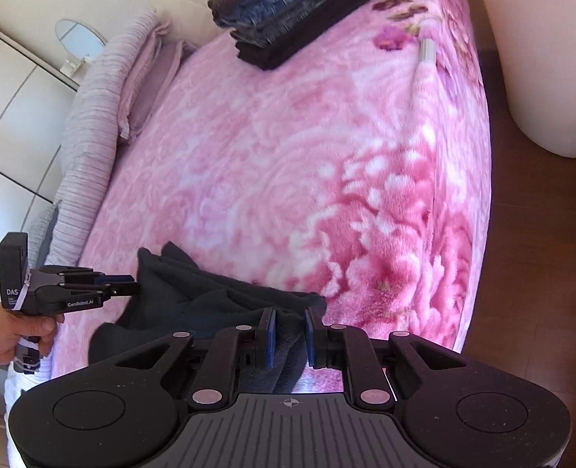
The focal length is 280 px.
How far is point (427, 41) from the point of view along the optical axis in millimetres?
242

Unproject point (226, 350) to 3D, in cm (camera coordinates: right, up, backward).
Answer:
(-1.8, -3.3, -7.6)

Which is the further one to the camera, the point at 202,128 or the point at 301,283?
the point at 202,128

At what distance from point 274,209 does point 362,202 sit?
83 millimetres

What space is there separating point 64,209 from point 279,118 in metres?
0.71

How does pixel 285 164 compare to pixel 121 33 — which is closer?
pixel 285 164

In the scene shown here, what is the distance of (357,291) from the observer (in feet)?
0.61

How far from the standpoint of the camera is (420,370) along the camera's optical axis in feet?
0.21

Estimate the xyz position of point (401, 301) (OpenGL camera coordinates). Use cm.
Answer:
(7.4, -4.3, -17.3)

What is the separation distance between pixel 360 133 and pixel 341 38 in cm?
20.6

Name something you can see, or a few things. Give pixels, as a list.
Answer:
- white cylindrical bin (540, 65)
- brown floor (529, 287)

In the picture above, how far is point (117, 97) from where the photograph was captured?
67.6 centimetres

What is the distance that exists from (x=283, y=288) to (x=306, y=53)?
1.131ft

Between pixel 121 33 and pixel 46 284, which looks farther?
pixel 121 33

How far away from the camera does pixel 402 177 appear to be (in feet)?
0.66

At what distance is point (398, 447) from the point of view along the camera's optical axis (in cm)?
4.0

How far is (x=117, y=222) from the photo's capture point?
1.821 feet

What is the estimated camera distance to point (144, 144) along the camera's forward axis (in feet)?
2.16
